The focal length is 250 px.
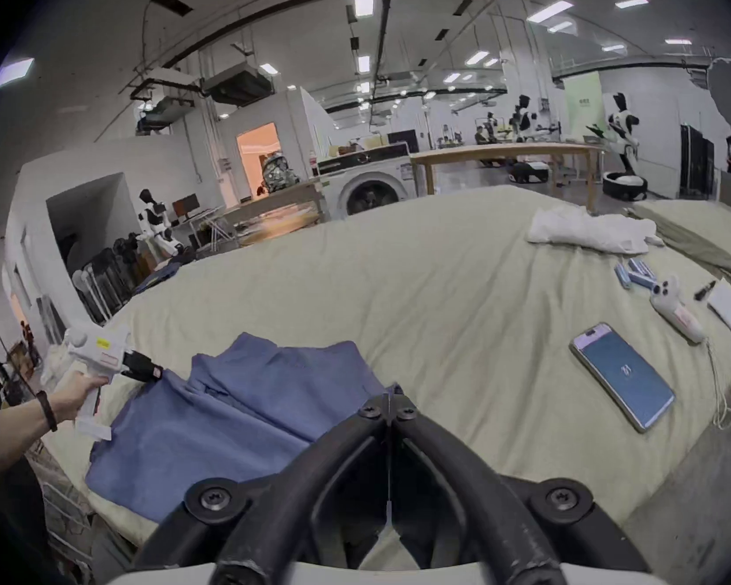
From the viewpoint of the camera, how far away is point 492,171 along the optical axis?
16.426 feet

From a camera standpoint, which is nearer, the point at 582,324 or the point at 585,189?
the point at 582,324

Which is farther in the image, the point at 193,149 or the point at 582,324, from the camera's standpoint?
the point at 193,149

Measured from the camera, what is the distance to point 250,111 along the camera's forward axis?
194.54 inches

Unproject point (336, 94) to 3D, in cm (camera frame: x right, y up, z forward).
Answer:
(-108.0, 632.3, 640.8)

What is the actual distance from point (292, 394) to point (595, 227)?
2.143ft

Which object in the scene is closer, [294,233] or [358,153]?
[294,233]

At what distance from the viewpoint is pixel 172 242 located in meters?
3.183

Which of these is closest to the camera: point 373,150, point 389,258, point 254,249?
point 389,258

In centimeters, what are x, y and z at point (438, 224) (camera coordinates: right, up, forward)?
(21.1, 19.9, 68.7)

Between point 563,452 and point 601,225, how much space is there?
502 millimetres

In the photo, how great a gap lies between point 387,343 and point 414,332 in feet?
0.135

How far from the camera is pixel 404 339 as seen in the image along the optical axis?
0.343 meters

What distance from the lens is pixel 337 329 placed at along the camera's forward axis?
0.402 meters

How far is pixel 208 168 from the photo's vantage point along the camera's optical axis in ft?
16.185

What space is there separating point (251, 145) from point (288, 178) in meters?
5.778

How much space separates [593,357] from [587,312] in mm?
88

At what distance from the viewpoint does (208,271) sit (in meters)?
0.913

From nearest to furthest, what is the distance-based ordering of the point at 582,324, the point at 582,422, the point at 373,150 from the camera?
the point at 582,422 → the point at 582,324 → the point at 373,150

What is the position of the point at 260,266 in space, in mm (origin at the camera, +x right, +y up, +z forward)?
(-336, 82, 760)

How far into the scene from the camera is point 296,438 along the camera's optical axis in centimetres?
23.8

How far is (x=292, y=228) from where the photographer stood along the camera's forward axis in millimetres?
1807

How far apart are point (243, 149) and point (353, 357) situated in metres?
7.496
